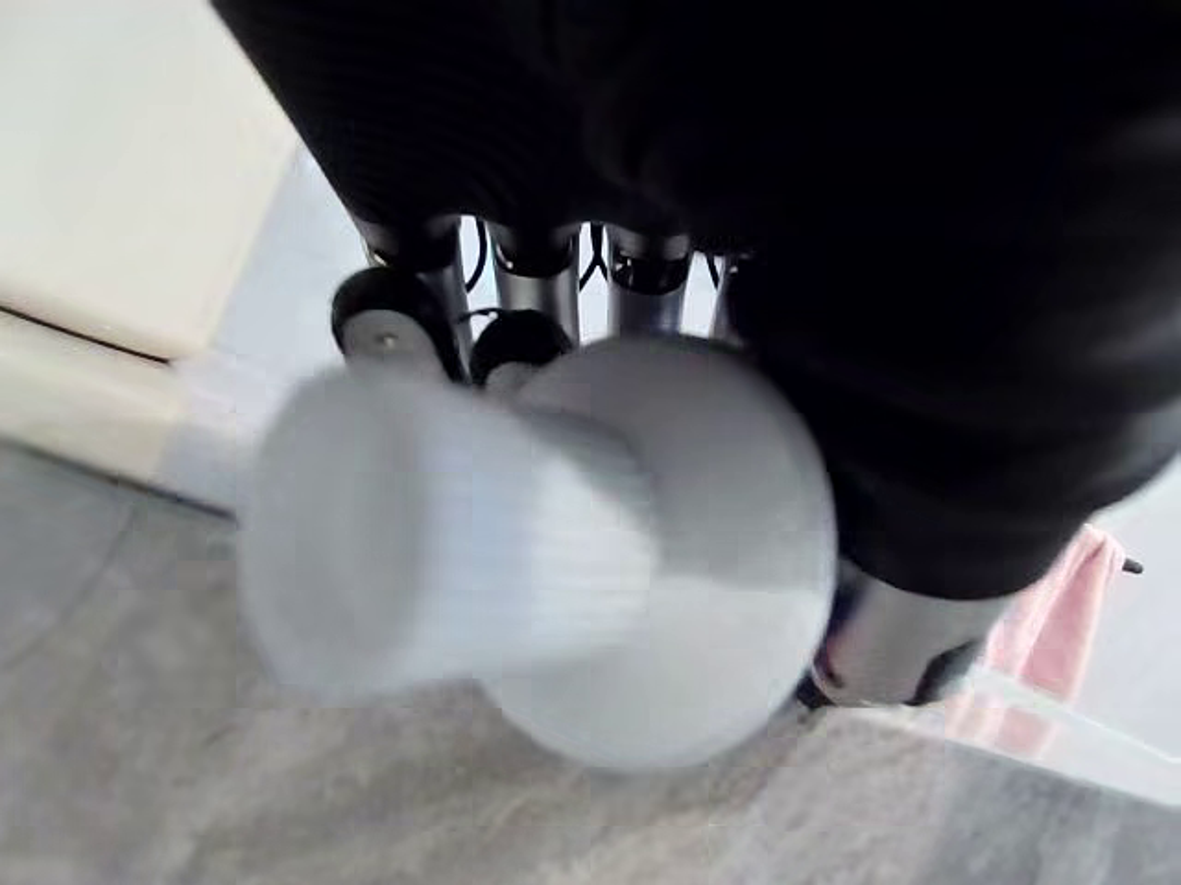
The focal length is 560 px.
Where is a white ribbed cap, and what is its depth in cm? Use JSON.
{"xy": [436, 533], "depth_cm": 5.2}
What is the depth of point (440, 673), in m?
0.06
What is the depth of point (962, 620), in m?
0.08
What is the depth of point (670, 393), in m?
0.07
